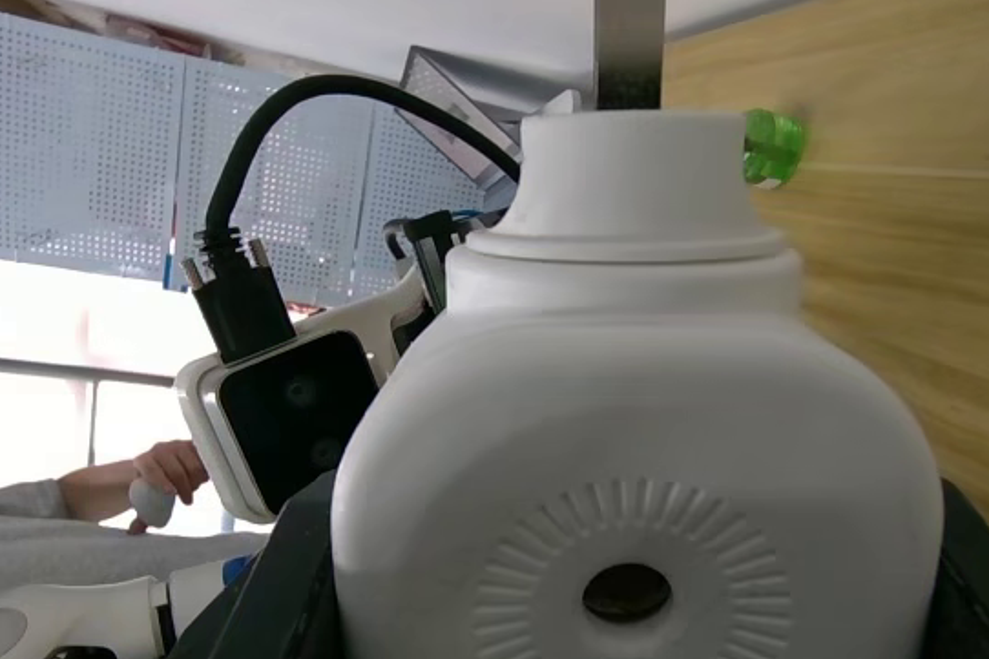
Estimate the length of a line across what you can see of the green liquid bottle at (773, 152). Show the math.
Physical size ≈ 4.4 cm
Endpoints: (773, 187), (775, 114)
Size in the image = √((775 - 773)² + (187 - 114)²) = 73 px
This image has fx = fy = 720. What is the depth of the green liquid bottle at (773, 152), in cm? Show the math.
Distance = focal length × physical size / size in the image = 720 × 4.4 / 73 = 43.4 cm
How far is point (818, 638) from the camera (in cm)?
6.7
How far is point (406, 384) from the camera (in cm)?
6.5
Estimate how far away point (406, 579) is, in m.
0.064
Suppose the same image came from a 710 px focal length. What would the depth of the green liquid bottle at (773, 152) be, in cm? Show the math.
Distance = focal length × physical size / size in the image = 710 × 4.4 / 73 = 42.8 cm
